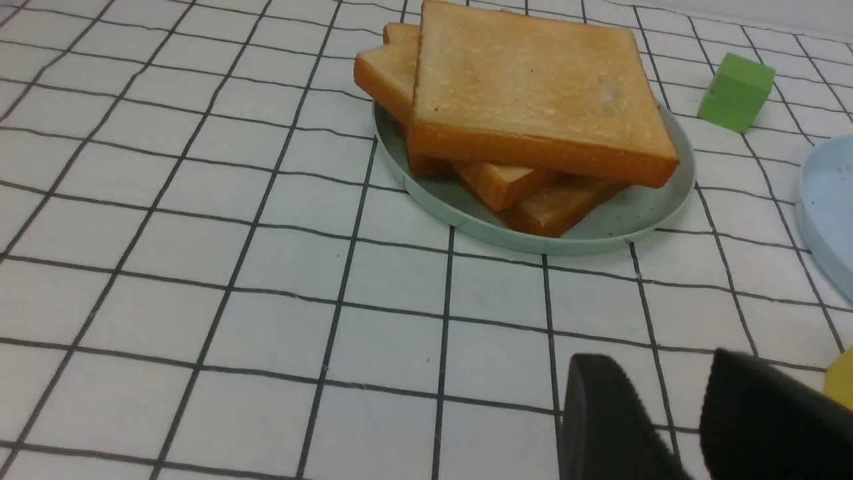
Grasp planning: width of the green block @ <737, 93>, in centimetres?
Answer:
4
how far is it the green block @ <737, 93> to the pale grey-green plate @ <612, 237>
I need it in centimetres.
Answer:
17
How far does the camera sit from the white table @ <286, 347>, in centimetres?
Answer:
25
Farther one, the pale grey-green plate @ <612, 237> or the light-blue plate @ <830, 206>?
Answer:
light-blue plate
At what distance from the camera does the green block @ <737, 93> appear, in centimetres?
Answer:
39
